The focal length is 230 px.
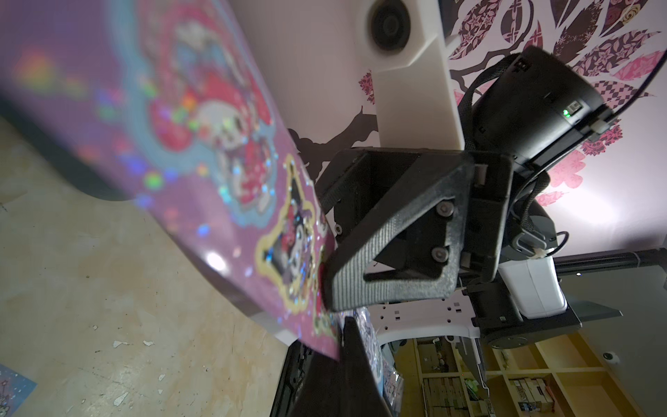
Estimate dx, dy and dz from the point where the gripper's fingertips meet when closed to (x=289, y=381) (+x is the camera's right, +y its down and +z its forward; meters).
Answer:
(-0.084, 0.255, 0.325)

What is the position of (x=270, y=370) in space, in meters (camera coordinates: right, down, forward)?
(-0.110, 0.271, 0.395)

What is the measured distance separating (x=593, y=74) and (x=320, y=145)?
2.050 ft

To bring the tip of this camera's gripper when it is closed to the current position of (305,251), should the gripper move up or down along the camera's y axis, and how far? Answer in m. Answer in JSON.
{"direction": "up", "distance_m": 0.037}

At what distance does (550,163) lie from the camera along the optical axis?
0.170 metres

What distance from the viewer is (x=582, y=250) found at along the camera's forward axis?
713mm

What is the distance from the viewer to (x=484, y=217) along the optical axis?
0.116 metres

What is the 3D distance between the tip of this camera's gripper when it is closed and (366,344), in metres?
0.033

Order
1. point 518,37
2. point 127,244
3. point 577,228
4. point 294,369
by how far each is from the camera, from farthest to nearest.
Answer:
point 577,228
point 518,37
point 294,369
point 127,244

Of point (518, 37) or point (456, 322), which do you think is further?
point (518, 37)

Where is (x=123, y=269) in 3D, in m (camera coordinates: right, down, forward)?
(-0.203, 0.062, 0.223)

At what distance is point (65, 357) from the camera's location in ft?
0.580

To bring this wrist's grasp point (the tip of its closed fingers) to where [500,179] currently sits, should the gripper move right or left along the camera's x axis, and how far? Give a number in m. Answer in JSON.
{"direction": "right", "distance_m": 0.080}

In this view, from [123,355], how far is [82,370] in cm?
2.8

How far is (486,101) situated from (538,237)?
0.388 feet

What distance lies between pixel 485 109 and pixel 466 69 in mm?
459

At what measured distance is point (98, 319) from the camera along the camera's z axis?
0.651ft

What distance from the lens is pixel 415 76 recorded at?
11.5 cm

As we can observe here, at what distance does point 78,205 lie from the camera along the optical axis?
0.656 feet

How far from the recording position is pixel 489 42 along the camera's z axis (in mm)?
495

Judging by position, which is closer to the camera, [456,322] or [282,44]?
[456,322]

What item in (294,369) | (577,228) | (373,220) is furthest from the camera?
(577,228)

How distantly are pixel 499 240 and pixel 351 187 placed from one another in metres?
0.079

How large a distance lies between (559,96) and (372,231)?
0.149 meters

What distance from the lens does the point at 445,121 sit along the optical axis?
0.390ft

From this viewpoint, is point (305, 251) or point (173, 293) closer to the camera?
point (305, 251)

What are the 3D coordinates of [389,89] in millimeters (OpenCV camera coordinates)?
(29, -56, 125)
